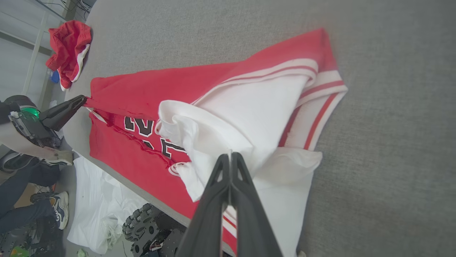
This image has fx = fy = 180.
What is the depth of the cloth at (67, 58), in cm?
45.3
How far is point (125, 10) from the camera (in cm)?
32.0
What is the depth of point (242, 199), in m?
0.07
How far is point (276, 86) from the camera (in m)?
0.12
